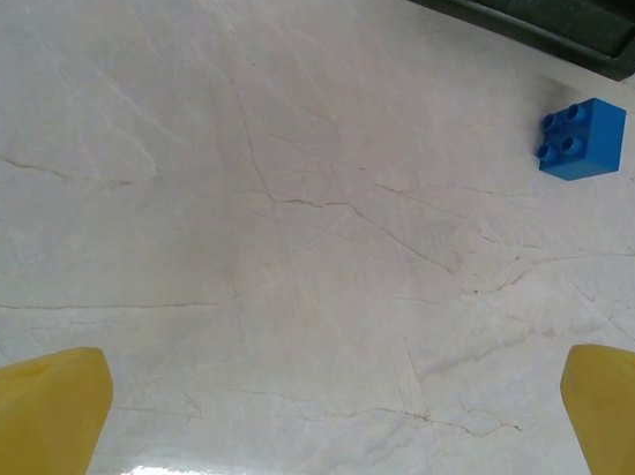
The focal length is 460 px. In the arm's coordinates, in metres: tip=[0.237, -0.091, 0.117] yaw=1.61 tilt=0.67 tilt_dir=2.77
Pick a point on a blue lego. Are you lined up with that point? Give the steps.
Blue lego: pixel (581, 146)
Spot straight below the gripper: (260, 321)
Gap right in the picture ≈ 0.143 m
Gap up in the picture ≈ 0.076 m
Picture right, in the arm's axes = (cos(yaw), sin(yaw)) = (cos(1.61), sin(1.61)) = (-0.039, 0.999)
Picture up, in the arm's axes = (-sin(yaw), cos(yaw)) = (-0.999, -0.039)
Move = gap right × picture right + gap up × picture up = 0.143 × (-0.039, 0.999) + 0.076 × (-0.999, -0.039) = (-0.082, 0.140) m
Goal = tip + move = (0.237, -0.091) + (-0.082, 0.140) = (0.155, 0.049) m
Length of the move = √((-0.082)² + 0.140²) = 0.162 m
Lined up (within 0.02 m)? 0.162 ≥ 0.02, so no
